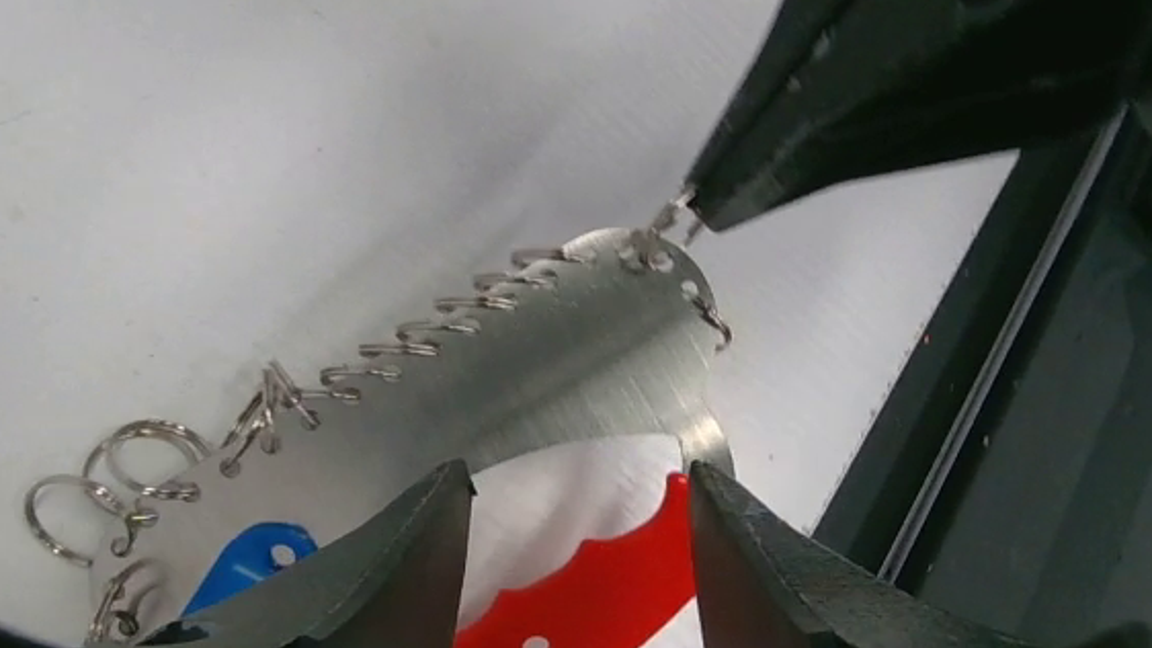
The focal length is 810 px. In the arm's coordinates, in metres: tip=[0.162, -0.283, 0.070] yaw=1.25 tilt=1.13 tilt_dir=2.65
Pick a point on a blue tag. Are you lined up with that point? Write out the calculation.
Blue tag: pixel (267, 548)
Spot straight below the gripper: (500, 503)
Error right in the picture ≈ -0.054 m
Error up in the picture ≈ -0.012 m
Picture right, in the arm's axes = (cos(yaw), sin(yaw)) = (cos(1.25), sin(1.25)) = (0.315, 0.949)
Picture up, in the arm's axes = (-sin(yaw), cos(yaw)) = (-0.949, 0.315)
Move = error right · picture right + error up · picture up = -0.054 · (0.315, 0.949) + (-0.012) · (-0.949, 0.315) = (-0.006, -0.055) m
Goal = tip + move = (0.162, -0.283) + (-0.006, -0.055) = (0.156, -0.338) m
Distance to move = √((-0.006)² + (-0.055)²) = 0.055 m
Lined up (within 0.02 m)? 0.055 ≥ 0.02, so no
